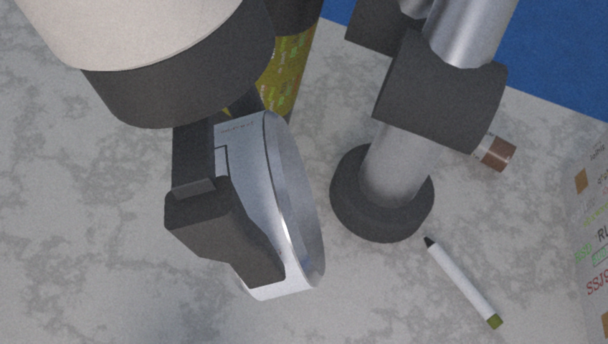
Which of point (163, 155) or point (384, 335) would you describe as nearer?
point (384, 335)

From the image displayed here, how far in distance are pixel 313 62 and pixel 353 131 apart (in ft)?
0.33

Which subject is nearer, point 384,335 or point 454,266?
point 384,335

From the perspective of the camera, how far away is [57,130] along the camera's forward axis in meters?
0.61

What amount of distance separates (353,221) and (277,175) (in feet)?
1.12

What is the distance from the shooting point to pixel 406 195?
1.905 feet

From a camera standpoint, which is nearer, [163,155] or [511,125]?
[163,155]

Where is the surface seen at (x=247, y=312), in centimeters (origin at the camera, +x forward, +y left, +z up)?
(55.0, 4.9, -12.0)

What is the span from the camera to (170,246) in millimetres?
570

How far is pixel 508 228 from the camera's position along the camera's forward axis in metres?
0.65

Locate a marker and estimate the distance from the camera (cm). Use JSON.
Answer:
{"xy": [463, 283], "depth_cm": 59.4}

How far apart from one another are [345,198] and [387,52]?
0.14 m

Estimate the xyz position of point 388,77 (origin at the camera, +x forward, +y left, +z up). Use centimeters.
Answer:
(47.5, -6.3, 7.0)

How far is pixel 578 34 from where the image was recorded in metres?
1.92

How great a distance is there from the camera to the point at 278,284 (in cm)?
27.5

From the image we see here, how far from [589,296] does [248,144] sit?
469mm

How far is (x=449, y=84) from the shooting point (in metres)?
0.47

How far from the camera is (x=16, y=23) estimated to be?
0.68m
